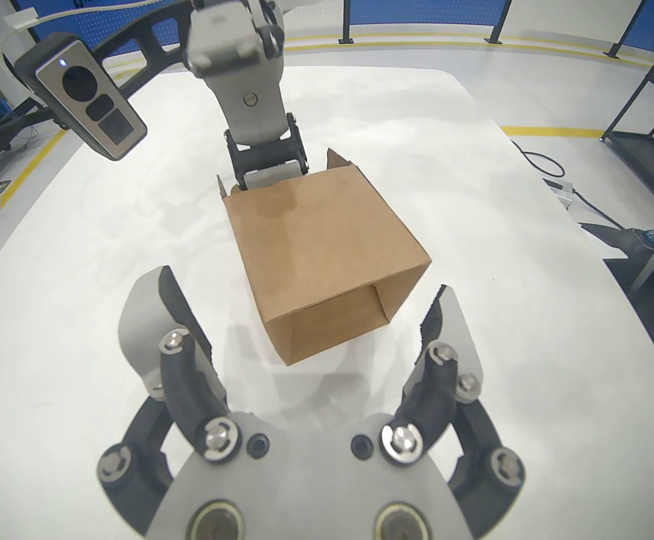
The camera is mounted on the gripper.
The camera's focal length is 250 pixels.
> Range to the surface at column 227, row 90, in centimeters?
roughly 13.1 centimeters
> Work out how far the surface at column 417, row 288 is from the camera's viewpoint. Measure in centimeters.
roughly 19.4 centimeters
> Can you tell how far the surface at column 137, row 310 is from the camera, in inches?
roughly 3.1 inches
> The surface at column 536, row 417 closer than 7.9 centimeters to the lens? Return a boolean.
false
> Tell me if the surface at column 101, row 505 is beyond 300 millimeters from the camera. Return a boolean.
false
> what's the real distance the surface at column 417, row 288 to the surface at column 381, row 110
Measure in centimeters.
roughly 30.2 centimeters
